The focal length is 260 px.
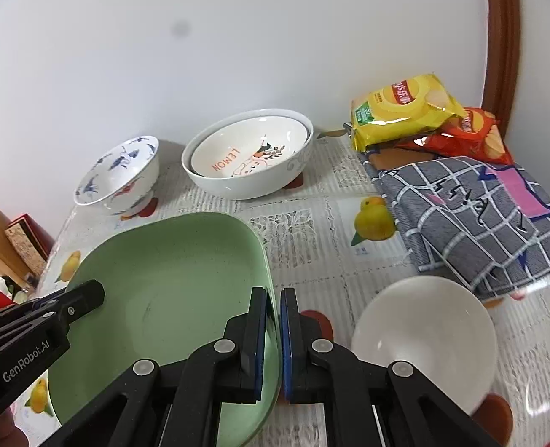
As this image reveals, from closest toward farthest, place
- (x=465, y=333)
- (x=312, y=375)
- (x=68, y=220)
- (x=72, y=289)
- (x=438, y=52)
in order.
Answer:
(x=312, y=375) → (x=72, y=289) → (x=465, y=333) → (x=438, y=52) → (x=68, y=220)

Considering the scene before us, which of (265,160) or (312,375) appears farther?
(265,160)

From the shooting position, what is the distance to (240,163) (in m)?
0.416

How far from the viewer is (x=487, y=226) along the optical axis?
0.749 ft

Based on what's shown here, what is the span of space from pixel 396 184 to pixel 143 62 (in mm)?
440

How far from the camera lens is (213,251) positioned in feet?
0.531

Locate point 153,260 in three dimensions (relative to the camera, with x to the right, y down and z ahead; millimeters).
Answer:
(-84, 26, 165)

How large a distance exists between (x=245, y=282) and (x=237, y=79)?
0.376 m

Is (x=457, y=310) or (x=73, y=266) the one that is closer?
(x=457, y=310)

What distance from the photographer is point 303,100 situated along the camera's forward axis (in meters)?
0.428

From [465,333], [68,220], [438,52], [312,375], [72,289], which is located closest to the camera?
[312,375]

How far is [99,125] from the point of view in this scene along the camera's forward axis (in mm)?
411

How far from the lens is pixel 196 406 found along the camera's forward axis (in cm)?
4.8

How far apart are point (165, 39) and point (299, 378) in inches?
18.67

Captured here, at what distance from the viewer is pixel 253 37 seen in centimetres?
34.2

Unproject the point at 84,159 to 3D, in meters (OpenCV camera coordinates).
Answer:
(-0.425, -0.146, 0.456)

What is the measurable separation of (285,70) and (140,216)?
350 millimetres

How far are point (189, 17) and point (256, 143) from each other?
0.844ft

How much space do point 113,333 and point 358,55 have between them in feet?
1.637

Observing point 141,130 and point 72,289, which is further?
point 141,130

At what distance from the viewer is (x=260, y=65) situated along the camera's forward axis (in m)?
0.378

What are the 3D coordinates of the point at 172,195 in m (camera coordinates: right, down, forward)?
(-0.175, -0.049, 0.420)

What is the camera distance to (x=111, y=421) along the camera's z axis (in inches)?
1.70
